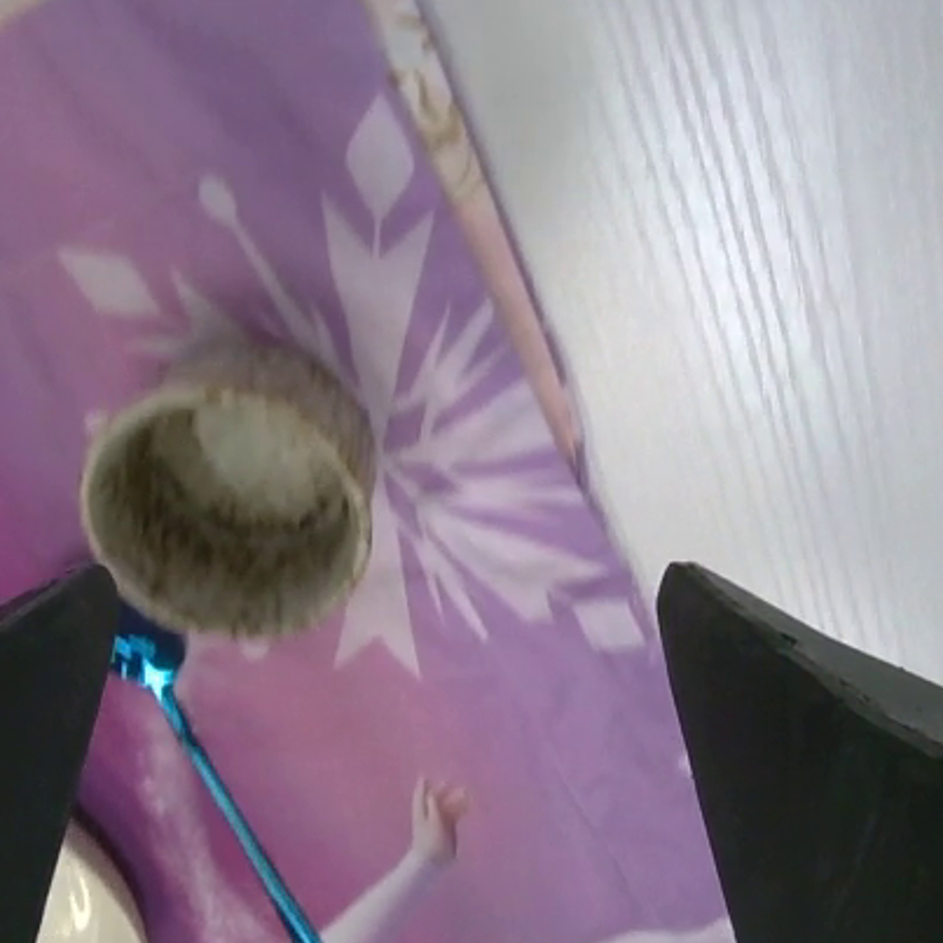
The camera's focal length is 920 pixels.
With respect to the gripper tips, the lateral displacement of the cup is 1.8 inches left.
Only counting the approach direction, the cup is forward of the fingertip plane by 3.0 inches.
